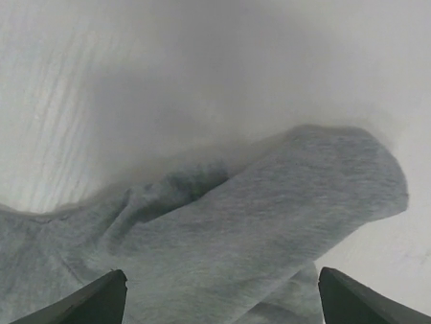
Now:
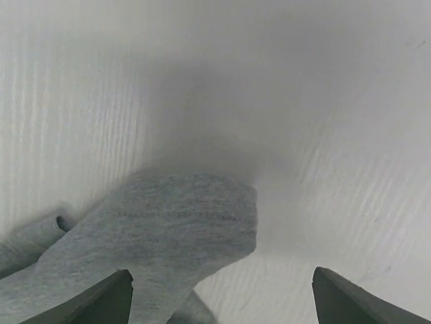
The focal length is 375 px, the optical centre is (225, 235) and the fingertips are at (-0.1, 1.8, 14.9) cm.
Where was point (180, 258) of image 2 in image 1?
[356, 208]
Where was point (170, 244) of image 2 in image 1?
[352, 196]
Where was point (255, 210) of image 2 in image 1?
[406, 176]
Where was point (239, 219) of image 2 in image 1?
[399, 183]
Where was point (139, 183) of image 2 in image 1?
[314, 139]
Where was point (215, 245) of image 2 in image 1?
[385, 201]
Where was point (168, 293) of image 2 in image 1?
[329, 240]
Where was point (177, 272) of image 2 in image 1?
[349, 221]
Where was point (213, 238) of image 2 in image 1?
[383, 195]
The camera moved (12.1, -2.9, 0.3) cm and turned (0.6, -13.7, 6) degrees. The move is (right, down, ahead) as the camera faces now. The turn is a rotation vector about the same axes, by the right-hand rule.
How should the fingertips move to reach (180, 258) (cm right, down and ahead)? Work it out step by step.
Same point in image 1: (356, 208)
Lens distortion: small
Corrected for the turn = (356, 208) rotated by (-0.6, 13.7, -6) degrees = (464, 189)
Parallax in x = 464 - 180 = 284 px
Pixels from centre = 464 - 225 = 239 px
Depth = (focal length × move right - pixels from centre × move ahead) / parallax = (375 × 12.1 - 239 × 0.3) / 284 = (4537.5 - 71.7) / 284 = 4465.8 / 284 = 15.7 cm
Right of the camera = (x - centre x) × depth / focal length = (180 - 225) × 15.7 / 375 = -1.9 cm
Down from the camera = (y - centre y) × depth / focal length = (258 - 235) × 15.7 / 375 = 1.0 cm
Offset = (right, down, depth) - fingertips = (-1.9, 1.0, 15.7) - (-0.1, 1.8, 14.9) = (-1.8, -0.8, 0.8) cm
Between the fingers? maybe
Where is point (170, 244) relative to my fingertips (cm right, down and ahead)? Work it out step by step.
Same point in image 1: (352, 196)
Lens distortion: small
Corrected for the turn = (352, 196) rotated by (-0.6, 13.7, -6) degrees = (457, 176)
Parallax in x = 457 - 170 = 287 px
Pixels from centre = 457 - 225 = 232 px
Depth = (focal length × move right - pixels from centre × move ahead) / parallax = (375 × 12.1 - 232 × 0.3) / 287 = (4537.5 - 69.6) / 287 = 4467.9 / 287 = 15.6 cm
Right of the camera = (x - centre x) × depth / focal length = (170 - 225) × 15.6 / 375 = -2.3 cm
Down from the camera = (y - centre y) × depth / focal length = (244 - 235) × 15.6 / 375 = 0.4 cm
Offset = (right, down, depth) - fingertips = (-2.3, 0.4, 15.6) - (-0.1, 1.8, 14.9) = (-2.2, -1.4, 0.7) cm
Between the fingers? maybe
